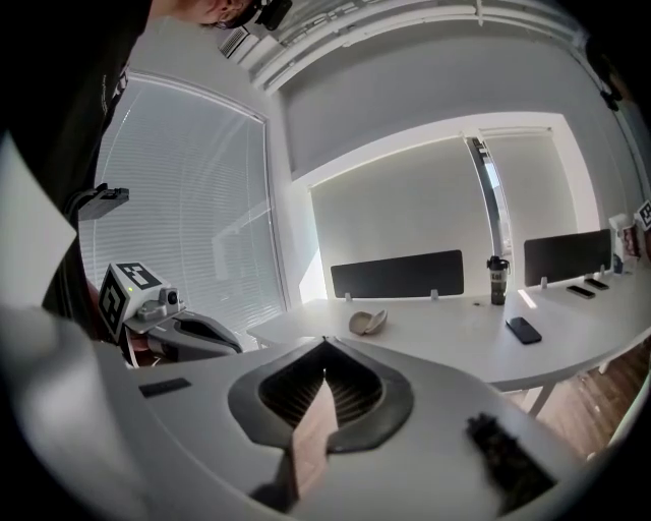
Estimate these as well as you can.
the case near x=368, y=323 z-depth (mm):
629
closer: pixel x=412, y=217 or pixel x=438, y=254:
pixel x=438, y=254
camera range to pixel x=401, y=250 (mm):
987
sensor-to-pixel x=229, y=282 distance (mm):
760
